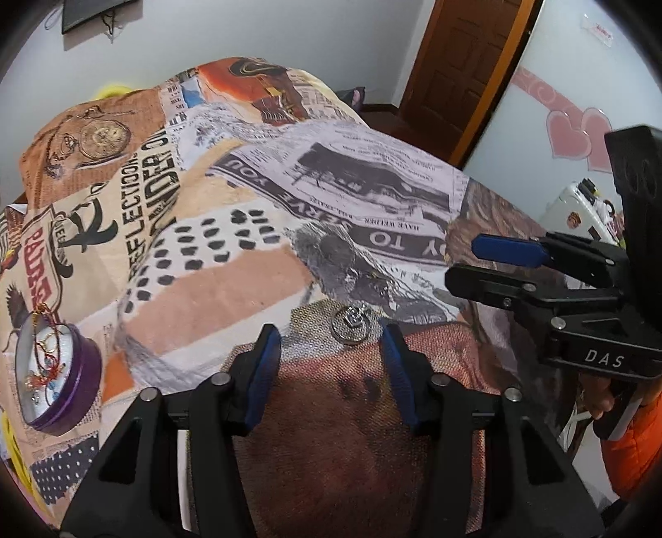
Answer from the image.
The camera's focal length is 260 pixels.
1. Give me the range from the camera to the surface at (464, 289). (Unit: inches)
4.8
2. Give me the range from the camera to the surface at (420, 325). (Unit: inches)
5.2
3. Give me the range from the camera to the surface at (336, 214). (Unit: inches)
8.2
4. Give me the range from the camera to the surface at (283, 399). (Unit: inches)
4.1
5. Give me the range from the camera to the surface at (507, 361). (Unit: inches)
5.5
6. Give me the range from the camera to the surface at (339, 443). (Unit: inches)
3.5
